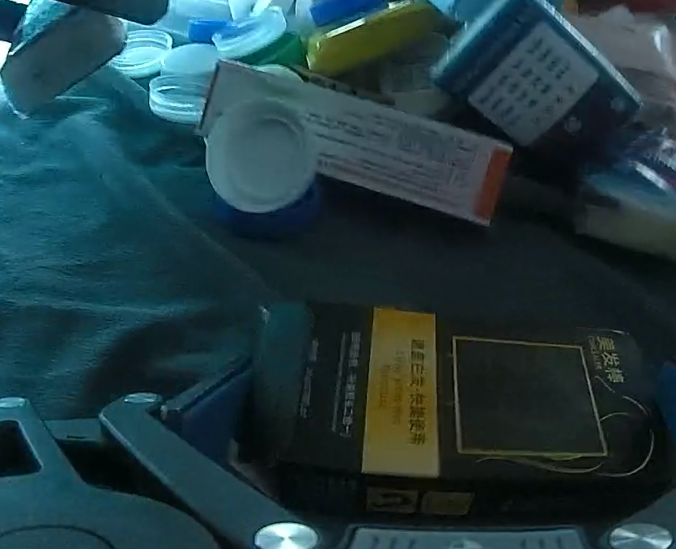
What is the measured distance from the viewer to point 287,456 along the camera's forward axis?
10.0 centimetres

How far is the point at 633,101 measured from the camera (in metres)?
0.211

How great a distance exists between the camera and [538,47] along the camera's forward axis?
8.01 inches

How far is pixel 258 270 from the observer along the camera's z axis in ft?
0.674

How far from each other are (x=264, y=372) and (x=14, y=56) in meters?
0.169

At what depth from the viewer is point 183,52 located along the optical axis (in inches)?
12.23

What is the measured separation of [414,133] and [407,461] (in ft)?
0.437

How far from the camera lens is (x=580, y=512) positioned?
9.8 cm

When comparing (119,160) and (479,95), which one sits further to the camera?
(119,160)

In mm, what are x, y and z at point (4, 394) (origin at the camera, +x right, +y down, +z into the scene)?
(-109, 40, 170)

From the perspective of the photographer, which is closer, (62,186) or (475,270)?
(475,270)

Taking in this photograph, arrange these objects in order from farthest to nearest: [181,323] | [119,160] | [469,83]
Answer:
[119,160] > [469,83] > [181,323]

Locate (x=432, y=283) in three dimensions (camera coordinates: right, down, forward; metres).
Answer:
(0.031, 0.003, 0.198)

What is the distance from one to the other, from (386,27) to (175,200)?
0.112 meters

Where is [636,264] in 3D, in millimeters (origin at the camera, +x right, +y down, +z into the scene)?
(106, -2, 195)

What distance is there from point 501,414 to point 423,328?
0.024 m

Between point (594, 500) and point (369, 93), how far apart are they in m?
0.201

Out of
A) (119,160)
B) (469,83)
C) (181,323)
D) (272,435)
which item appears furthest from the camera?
(119,160)

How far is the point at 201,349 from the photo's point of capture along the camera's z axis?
0.181 meters

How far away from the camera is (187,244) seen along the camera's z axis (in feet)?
0.703

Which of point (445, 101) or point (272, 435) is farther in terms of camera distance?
point (445, 101)

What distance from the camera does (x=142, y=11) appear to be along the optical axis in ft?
0.617
